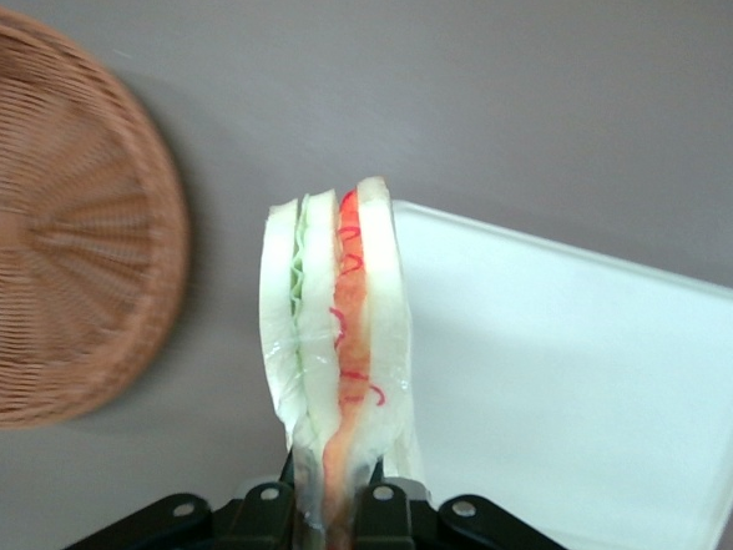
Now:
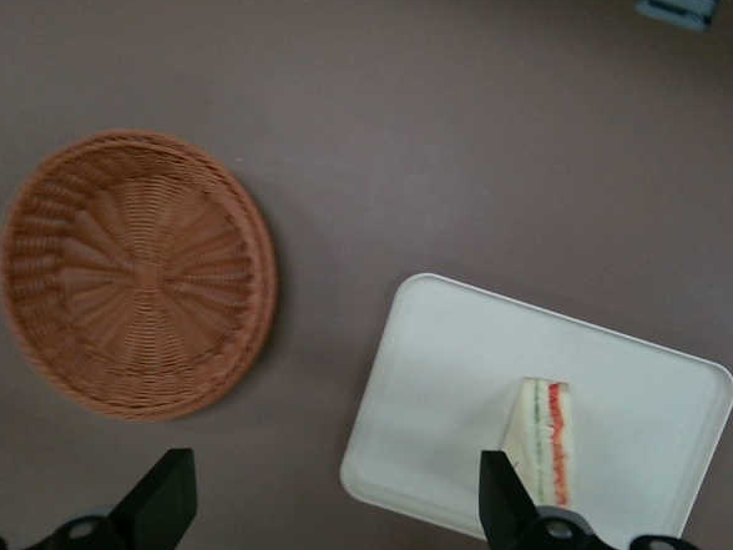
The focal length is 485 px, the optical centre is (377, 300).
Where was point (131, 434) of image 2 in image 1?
[16, 442]
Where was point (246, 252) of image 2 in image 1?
[141, 185]
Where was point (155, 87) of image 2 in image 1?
out of view
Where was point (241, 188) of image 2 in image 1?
[117, 86]
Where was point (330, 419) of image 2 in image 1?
hidden
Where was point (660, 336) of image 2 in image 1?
[702, 271]
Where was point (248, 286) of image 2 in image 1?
[149, 233]
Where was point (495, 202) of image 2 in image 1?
[486, 100]
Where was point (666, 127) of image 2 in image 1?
out of view
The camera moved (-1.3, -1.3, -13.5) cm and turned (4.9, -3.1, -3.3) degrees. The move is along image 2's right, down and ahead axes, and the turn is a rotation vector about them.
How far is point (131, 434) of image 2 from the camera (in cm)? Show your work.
In image 1: (16, 442)
Lens distortion: small
Without the rotation = (16, 442) rotated by (-4.9, 3.1, 3.3) degrees = (38, 461)
Parallax in x = 38 - 131 = -93 px
Pixels from centre = 38 - 377 = -339 px
Depth = (focal length × move right - pixels from centre × move ahead) / parallax = (485 × (-1.3) - (-339) × (-13.5)) / (-93) = (-630.5 - 4576.5) / (-93) = -5207 / (-93) = 56.0 cm
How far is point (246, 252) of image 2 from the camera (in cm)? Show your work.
In image 1: (141, 185)
Lens distortion: small
Without the rotation = (141, 185) rotated by (-4.9, 3.1, 3.3) degrees = (182, 218)
Parallax in x = 182 - 246 = -64 px
Pixels from centre = 182 - 377 = -195 px
Depth = (focal length × move right - pixels from centre × move ahead) / parallax = (485 × (-1.3) - (-195) × (-13.5)) / (-64) = (-630.5 - 2632.5) / (-64) = -3263 / (-64) = 51.0 cm
